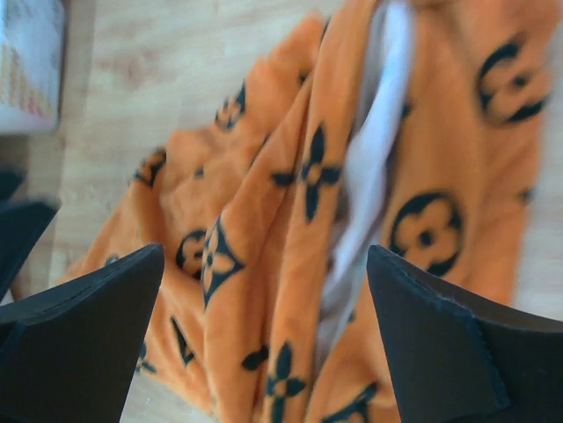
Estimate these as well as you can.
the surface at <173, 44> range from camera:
0.414 meters
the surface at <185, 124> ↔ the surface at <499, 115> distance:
0.313 meters
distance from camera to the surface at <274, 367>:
0.259 meters
